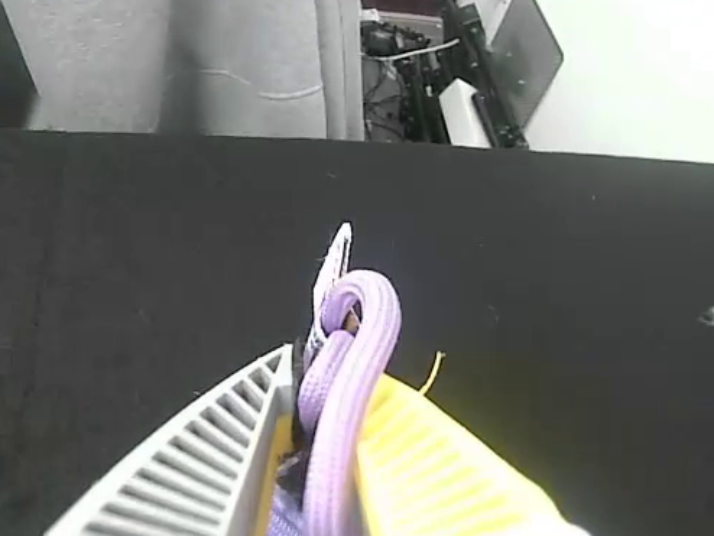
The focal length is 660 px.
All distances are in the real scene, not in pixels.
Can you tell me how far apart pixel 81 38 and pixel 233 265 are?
28.7 cm

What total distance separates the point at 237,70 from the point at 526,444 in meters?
0.465

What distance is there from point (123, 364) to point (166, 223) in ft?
0.402

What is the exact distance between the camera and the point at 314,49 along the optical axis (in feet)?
2.309

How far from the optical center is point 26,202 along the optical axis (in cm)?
49.8

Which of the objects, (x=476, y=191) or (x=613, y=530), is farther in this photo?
(x=476, y=191)

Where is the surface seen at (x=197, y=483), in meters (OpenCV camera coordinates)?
(-0.023, 0.030, 0.094)

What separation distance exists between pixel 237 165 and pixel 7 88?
27.2cm

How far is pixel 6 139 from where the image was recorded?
53.1cm

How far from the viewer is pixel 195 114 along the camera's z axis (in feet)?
2.285

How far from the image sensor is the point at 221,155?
0.559 m

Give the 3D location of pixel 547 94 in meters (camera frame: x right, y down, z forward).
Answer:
(0.424, -0.387, 1.439)

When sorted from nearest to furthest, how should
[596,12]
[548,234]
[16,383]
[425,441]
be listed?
[425,441]
[16,383]
[548,234]
[596,12]

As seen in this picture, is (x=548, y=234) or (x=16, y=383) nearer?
(x=16, y=383)

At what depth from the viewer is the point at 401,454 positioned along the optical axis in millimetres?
103

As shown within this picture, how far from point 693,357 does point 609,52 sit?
2.867 feet

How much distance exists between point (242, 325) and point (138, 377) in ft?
0.251

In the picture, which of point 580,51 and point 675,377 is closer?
point 675,377

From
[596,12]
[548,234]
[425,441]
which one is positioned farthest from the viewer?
[596,12]

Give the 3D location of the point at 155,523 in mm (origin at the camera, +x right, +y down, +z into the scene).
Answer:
(-26, 33, 87)

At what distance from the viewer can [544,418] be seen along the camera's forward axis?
465mm

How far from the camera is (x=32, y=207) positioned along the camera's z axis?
496 mm

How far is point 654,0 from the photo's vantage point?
108.9cm
